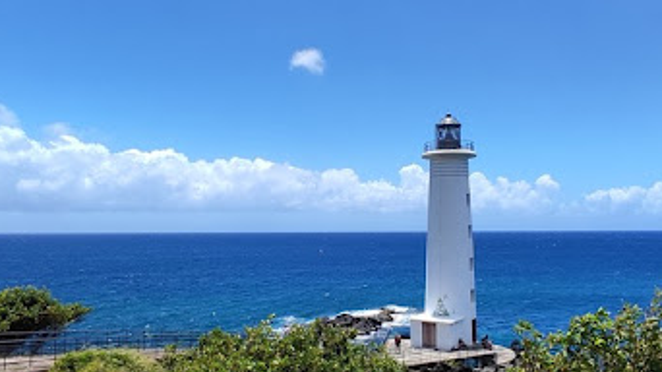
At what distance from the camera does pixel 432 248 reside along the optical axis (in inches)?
1043

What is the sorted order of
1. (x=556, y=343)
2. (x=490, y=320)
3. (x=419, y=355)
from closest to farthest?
1. (x=556, y=343)
2. (x=419, y=355)
3. (x=490, y=320)

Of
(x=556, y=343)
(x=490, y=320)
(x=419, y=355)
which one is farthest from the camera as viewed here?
(x=490, y=320)

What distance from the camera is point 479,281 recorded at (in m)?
71.8

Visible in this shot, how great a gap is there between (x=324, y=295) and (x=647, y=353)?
5531cm

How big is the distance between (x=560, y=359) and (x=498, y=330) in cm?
3339

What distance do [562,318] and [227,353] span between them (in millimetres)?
37414

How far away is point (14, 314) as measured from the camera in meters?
25.6

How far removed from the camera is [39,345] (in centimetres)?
2467

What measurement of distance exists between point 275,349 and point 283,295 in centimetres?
5041

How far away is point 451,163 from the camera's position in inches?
1036

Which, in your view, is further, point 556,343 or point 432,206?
point 432,206

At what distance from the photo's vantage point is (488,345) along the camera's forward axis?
86.1ft

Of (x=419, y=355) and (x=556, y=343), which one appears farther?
(x=419, y=355)

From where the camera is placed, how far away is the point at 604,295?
58.1 meters

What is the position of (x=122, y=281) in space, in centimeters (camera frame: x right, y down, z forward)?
(-2498, 1169, 7614)

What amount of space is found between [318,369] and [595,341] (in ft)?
18.4

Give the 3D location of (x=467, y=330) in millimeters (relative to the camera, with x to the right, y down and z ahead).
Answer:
(5602, 5974, 25841)

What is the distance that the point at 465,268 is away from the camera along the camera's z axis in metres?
25.8

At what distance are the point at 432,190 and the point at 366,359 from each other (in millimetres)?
14413

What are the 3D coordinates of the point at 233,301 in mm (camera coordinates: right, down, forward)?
(-8892, 10622, 57588)

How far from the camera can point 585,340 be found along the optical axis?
819 cm
